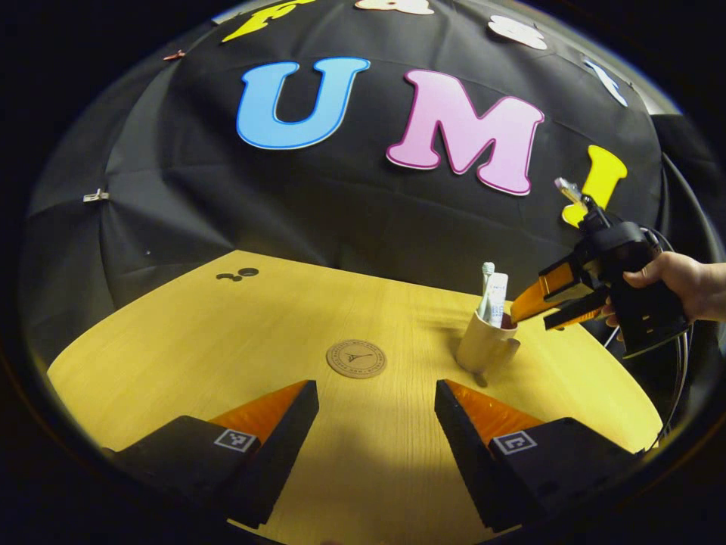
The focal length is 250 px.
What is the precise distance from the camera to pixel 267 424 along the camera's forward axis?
0.284 feet

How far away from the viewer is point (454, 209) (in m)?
0.535

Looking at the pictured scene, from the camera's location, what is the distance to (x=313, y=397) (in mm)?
135

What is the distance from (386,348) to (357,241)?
1.109 ft

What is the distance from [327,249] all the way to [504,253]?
0.474 m

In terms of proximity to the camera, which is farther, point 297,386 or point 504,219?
point 504,219

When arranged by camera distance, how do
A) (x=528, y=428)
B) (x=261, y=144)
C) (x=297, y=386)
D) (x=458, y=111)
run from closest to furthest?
(x=528, y=428) → (x=297, y=386) → (x=458, y=111) → (x=261, y=144)

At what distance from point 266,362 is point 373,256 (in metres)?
0.416

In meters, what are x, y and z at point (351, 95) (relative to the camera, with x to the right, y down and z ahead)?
(-0.036, -0.455, 0.410)

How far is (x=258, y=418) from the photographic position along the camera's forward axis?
0.091m

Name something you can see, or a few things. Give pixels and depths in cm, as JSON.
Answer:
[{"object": "round coaster", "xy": [356, 358], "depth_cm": 32.9}, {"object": "cup", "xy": [485, 344], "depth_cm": 30.3}, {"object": "black cloth wall", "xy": [320, 204], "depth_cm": 56.4}, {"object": "tabletop", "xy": [380, 454], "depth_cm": 17.8}]

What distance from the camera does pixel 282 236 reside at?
61.8 cm

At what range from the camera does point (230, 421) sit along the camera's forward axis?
0.275ft

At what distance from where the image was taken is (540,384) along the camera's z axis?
0.931 feet

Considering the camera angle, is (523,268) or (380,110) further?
(523,268)

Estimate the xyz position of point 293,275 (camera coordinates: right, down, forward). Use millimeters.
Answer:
(-170, 7, 571)

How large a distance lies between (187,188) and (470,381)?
824 mm

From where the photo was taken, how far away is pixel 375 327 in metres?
0.417
